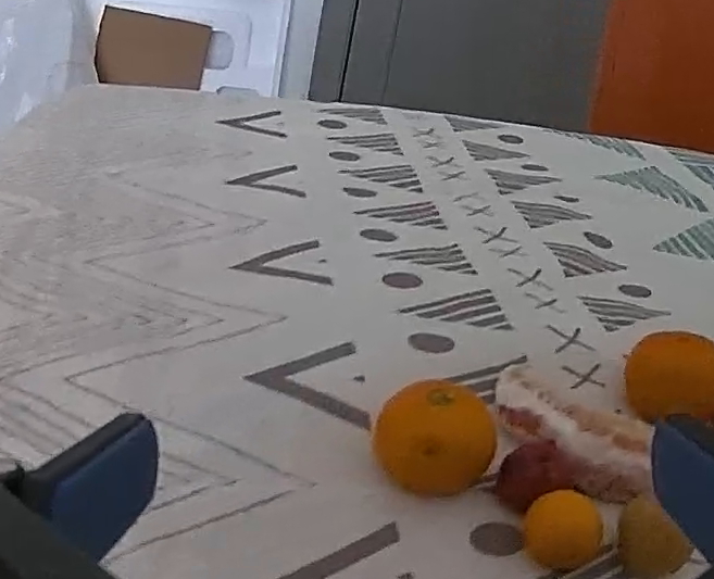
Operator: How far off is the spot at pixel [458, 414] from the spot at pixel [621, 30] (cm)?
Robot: 61 cm or so.
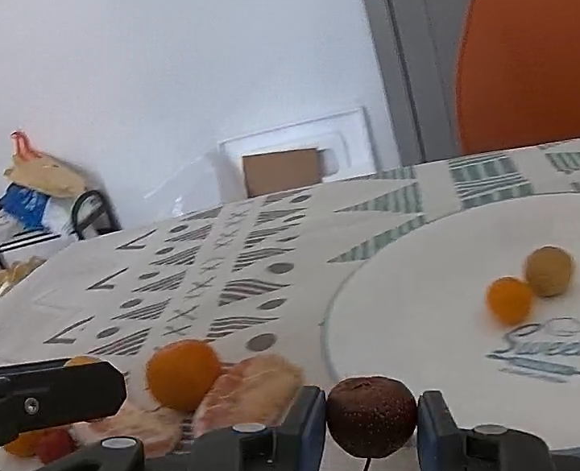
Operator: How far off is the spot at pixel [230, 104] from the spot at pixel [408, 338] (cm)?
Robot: 158 cm or so.
